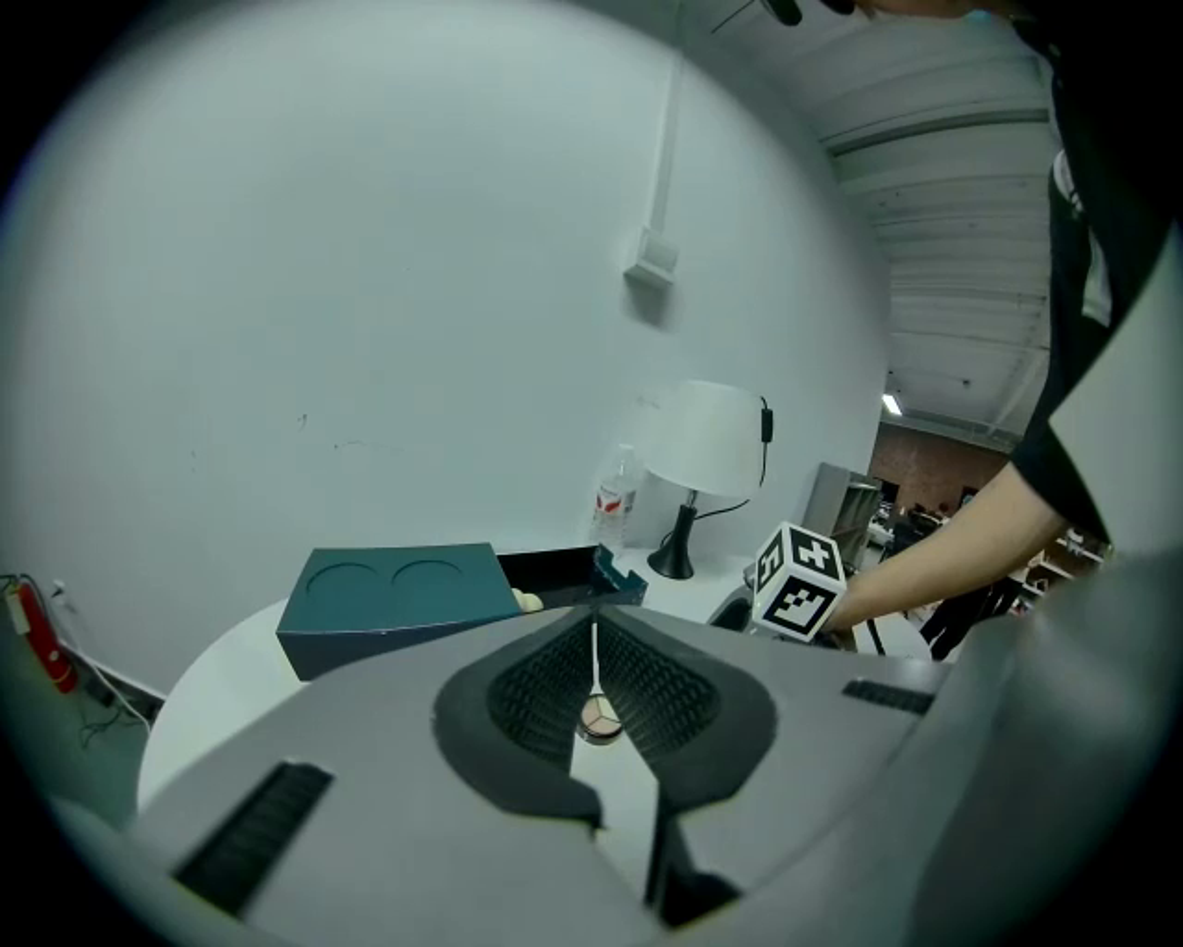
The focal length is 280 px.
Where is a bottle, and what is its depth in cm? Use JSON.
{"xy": [618, 485], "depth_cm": 49.0}
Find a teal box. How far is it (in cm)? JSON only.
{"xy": [359, 603], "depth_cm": 21.7}
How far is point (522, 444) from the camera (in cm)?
45.5
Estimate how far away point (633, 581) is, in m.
0.424
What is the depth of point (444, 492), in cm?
42.2
